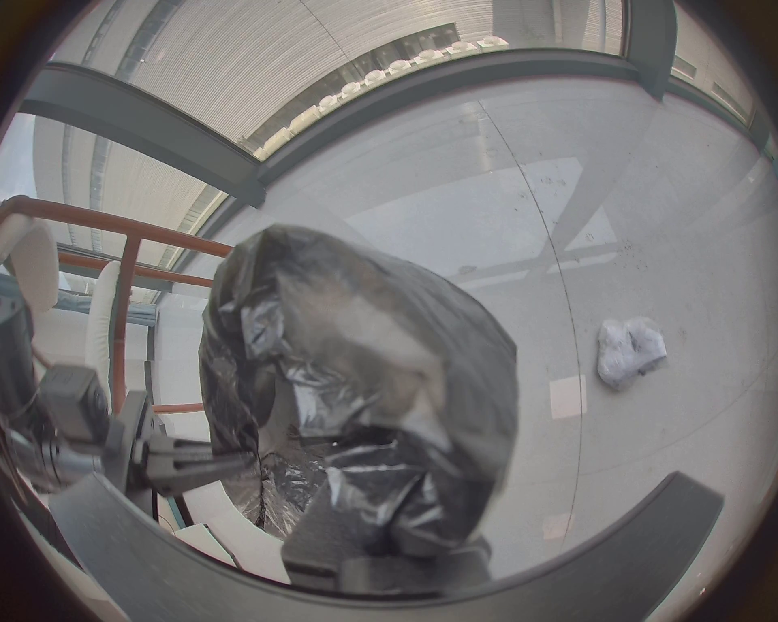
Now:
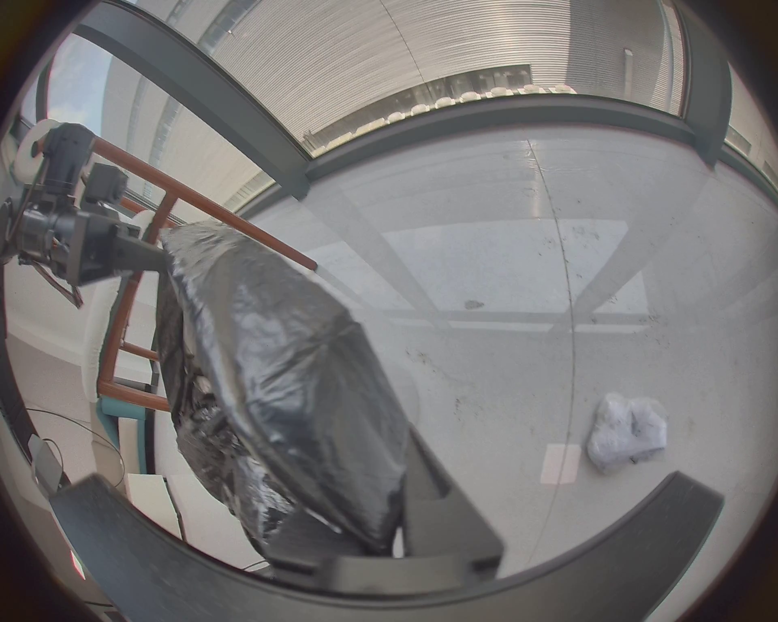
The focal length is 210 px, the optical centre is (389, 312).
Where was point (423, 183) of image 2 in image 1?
[384, 162]
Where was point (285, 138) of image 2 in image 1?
[229, 148]
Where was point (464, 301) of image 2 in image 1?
[457, 267]
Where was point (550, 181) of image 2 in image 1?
[508, 137]
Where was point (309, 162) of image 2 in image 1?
[259, 167]
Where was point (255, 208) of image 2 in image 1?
[214, 226]
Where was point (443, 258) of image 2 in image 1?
[425, 232]
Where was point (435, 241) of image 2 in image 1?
[412, 217]
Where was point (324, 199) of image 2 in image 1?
[284, 200]
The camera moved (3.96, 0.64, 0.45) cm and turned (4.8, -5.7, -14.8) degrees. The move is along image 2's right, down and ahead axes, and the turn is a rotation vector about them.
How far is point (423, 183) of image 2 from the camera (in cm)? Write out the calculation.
In image 1: (384, 162)
Lens distortion: too large to triangulate
Depth ≈ 48.1 cm
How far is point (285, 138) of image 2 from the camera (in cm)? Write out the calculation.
In image 1: (229, 148)
Lens distortion: too large to triangulate
Depth ≈ 59.6 cm
